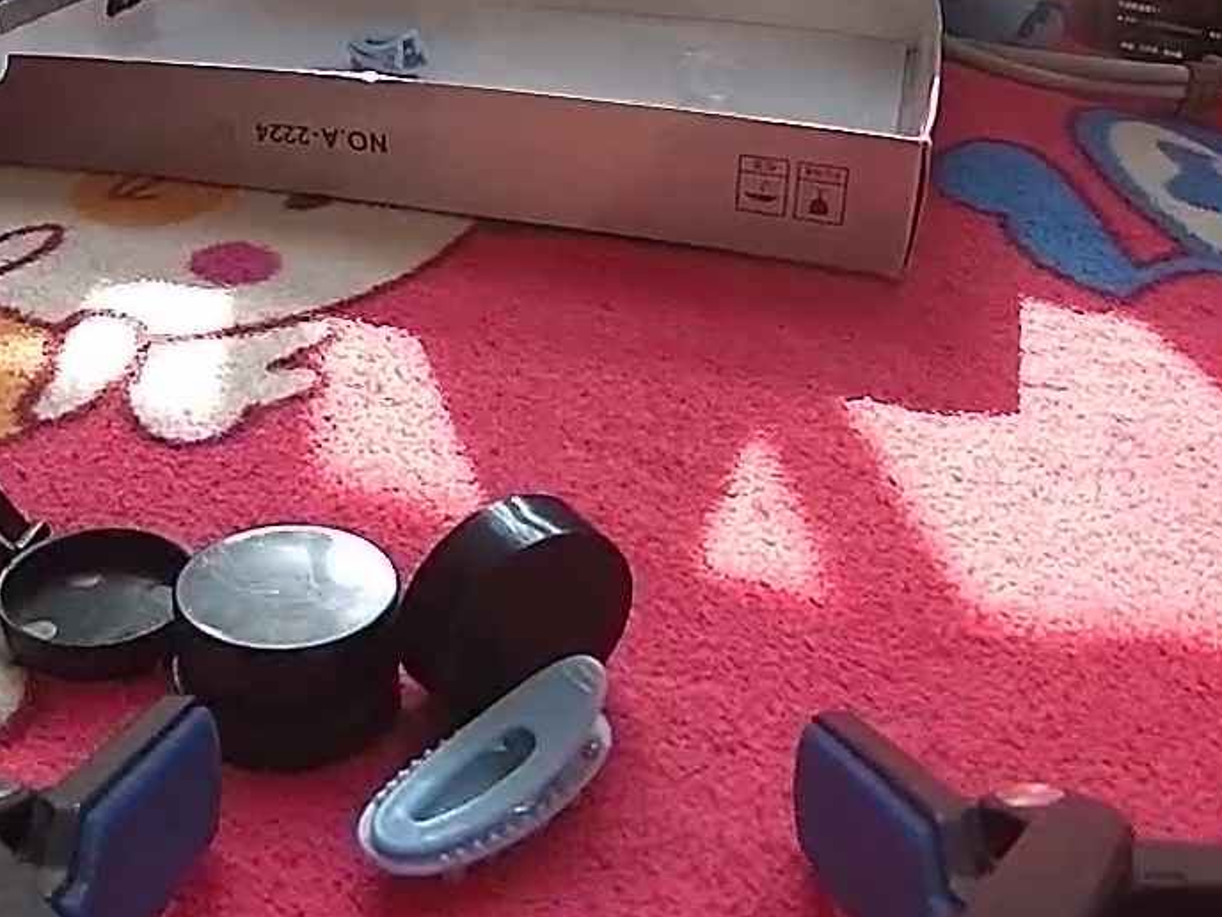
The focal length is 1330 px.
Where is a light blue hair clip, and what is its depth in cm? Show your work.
Position in the image: (484, 795)
Endpoints: (458, 728), (536, 832)
Apparent size = sqrt((536 - 458)^2 + (832 - 728)^2) = 130 px
True size: about 1.7 cm
Depth = focal length * true size / apparent size = 1330 * 1.7 / 130 = 17.4 cm
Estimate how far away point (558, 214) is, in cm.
32.8
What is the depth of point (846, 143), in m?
0.297
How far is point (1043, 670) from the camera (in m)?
0.192
